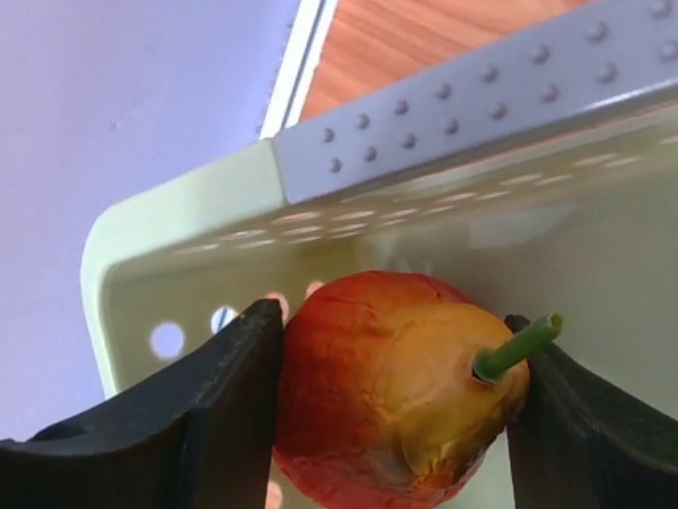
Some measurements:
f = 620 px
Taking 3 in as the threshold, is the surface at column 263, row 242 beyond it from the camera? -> yep
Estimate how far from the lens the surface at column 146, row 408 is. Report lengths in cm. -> 8.8 cm
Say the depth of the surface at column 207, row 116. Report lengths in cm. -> 25.7 cm
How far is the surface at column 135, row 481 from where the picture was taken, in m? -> 0.067 m
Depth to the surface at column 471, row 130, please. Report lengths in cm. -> 8.4 cm
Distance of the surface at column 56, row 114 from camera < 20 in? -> yep
